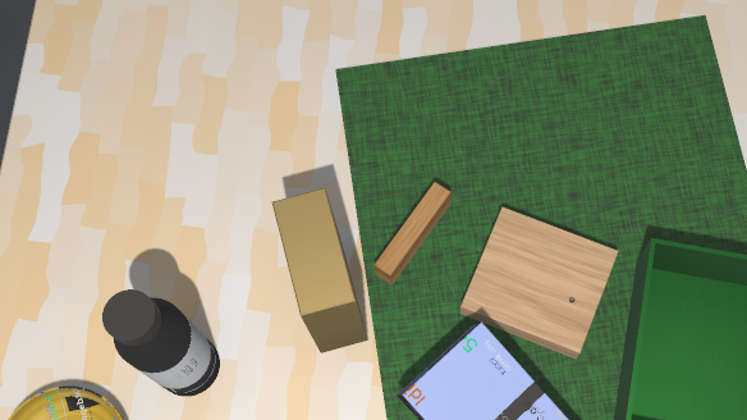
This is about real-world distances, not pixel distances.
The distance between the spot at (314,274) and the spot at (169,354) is 9.8 centimeters.
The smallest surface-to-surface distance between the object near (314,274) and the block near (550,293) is 6.7 centimeters.
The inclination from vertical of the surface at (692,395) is 90°.
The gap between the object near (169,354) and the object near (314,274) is 6.9 centimeters.
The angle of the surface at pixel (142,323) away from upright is 89°.
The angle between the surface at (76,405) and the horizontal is 34°.
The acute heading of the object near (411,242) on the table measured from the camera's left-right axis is 55°.
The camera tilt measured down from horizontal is 69°.
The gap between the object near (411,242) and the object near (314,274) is 1.7 centimeters.
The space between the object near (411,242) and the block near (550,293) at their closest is 3.7 centimeters.
